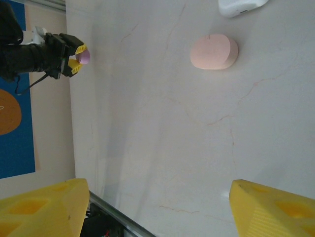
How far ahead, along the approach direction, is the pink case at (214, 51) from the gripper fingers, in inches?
6.7

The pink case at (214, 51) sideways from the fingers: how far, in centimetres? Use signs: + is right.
6.5

